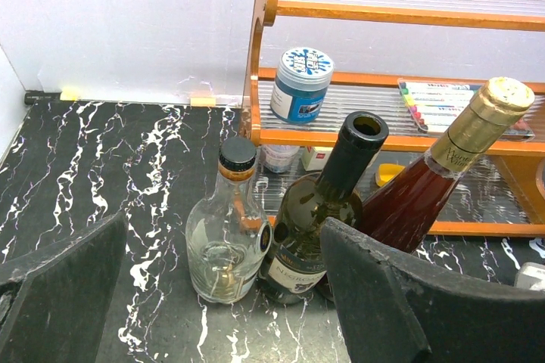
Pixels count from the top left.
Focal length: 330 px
Is the dark wine bottle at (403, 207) over to the left of my hand? Answer yes or no.
no
With respect to the dark wine bottle at (403, 207), what is the relative position of the blue-lidded jar at (304, 69) along the camera's left/right, up/down and forward/back axes?
left: 2.6 in, then up: 5.8 in, then forward: 3.3 in
